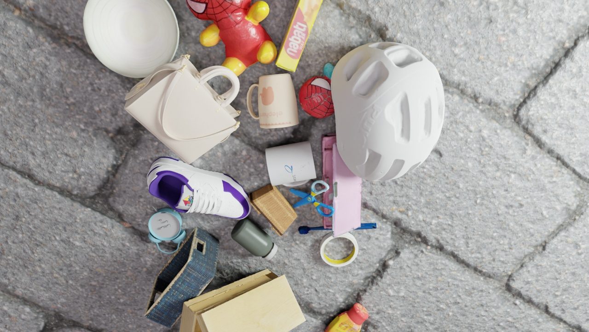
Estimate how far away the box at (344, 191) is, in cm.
94.4
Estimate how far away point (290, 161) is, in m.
0.890
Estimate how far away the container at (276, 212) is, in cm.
97.1
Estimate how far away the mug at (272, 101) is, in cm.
87.1
